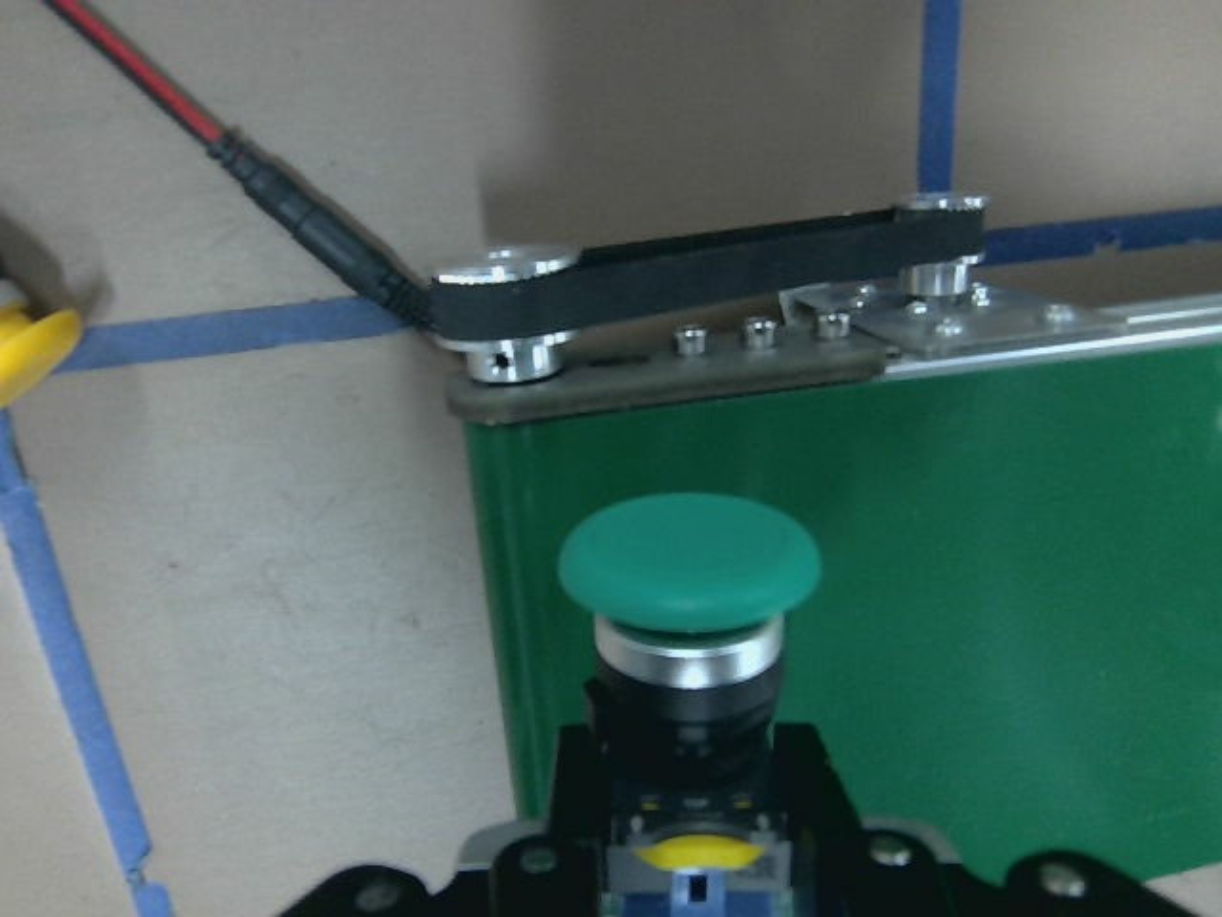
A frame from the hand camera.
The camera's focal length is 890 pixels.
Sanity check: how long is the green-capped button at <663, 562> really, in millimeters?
38 millimeters
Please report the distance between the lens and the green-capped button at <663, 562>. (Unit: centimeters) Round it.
13 centimeters
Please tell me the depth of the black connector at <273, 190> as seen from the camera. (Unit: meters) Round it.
0.20 meters
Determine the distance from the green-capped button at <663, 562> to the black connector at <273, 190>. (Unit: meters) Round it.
0.13 meters
